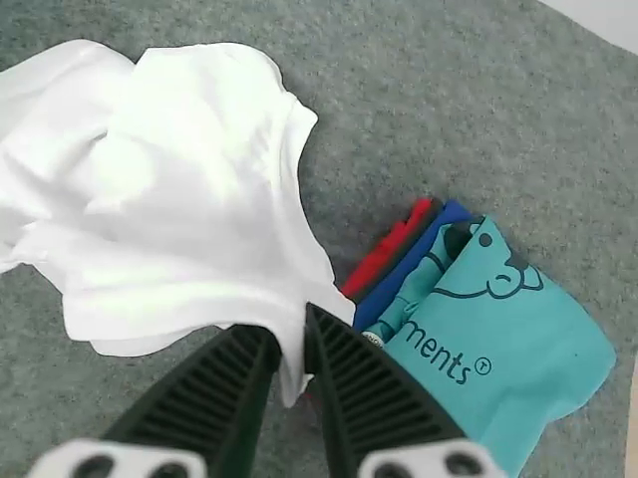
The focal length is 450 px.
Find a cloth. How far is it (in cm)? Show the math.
Location: (508, 353)
Opposite edges: (436, 286), (568, 413)
Size in pixels = sqrt((568 - 436)**2 + (413 - 286)**2) = 183 px
Actual size ~ 11.9 cm
Depth = focal length * actual size / size in pixels = 450 * 11.9 / 183 = 29.3 cm
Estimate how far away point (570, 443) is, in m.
0.403
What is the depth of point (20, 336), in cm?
27.4
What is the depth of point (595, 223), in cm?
44.6
